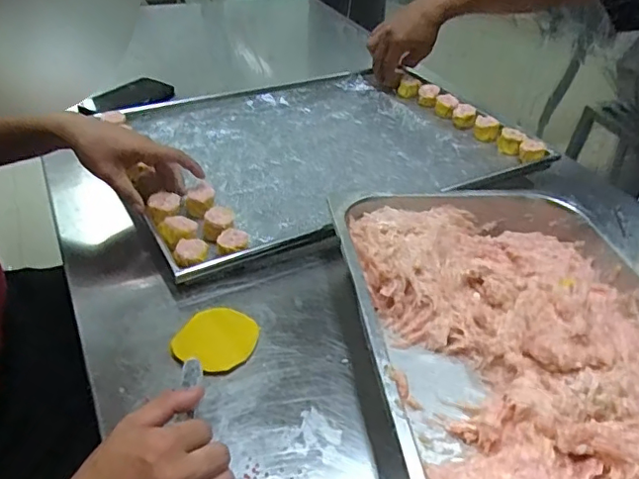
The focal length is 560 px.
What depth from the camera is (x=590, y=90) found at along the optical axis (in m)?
1.61

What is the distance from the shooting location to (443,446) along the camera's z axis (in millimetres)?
471

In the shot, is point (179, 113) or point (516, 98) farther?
point (516, 98)

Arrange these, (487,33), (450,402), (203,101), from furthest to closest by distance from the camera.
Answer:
(487,33), (203,101), (450,402)

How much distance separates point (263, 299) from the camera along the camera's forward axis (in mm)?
607

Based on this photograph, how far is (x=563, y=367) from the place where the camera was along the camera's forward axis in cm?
49.8

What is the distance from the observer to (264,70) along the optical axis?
9.069ft

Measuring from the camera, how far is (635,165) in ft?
5.23

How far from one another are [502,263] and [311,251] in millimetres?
216

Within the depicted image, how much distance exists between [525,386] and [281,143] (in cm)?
53.2

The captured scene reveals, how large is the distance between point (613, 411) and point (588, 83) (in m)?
1.39

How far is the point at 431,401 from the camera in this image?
510 mm

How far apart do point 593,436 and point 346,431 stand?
7.94 inches

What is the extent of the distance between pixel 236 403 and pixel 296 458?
0.246 ft

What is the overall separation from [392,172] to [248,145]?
8.75 inches

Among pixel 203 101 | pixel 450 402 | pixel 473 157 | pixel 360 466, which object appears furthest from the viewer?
pixel 203 101

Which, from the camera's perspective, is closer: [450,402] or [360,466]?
[360,466]

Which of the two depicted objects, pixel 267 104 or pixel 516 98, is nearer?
pixel 267 104

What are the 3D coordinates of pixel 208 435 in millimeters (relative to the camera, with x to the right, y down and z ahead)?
(-83, 147, 416)

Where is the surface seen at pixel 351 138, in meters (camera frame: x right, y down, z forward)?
(0.052, -0.165, 0.906)

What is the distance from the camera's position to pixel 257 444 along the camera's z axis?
46.7 centimetres

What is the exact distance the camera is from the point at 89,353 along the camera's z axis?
1.828 ft

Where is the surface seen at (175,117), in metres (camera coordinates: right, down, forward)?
(-0.235, -0.199, 0.908)
